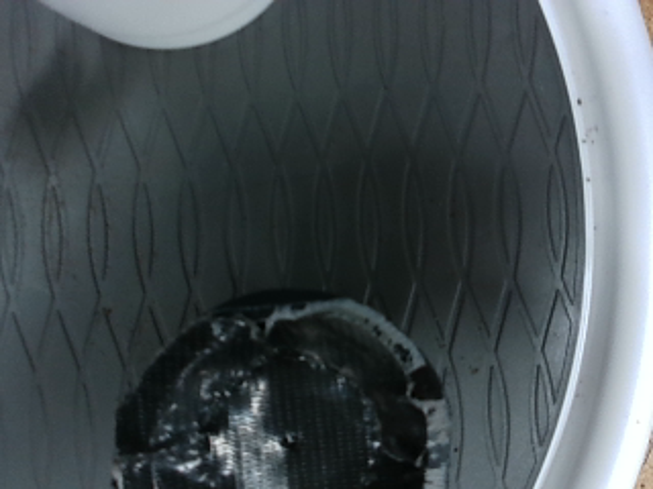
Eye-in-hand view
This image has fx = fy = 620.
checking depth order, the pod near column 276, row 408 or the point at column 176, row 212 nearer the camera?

the pod near column 276, row 408

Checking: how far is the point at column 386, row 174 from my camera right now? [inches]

5.4 inches

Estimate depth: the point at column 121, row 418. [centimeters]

9.8 centimeters

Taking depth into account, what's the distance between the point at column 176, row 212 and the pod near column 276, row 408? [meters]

0.055 meters

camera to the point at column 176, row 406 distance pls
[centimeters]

9.8 centimeters

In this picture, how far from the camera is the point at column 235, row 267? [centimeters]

13.7 centimeters

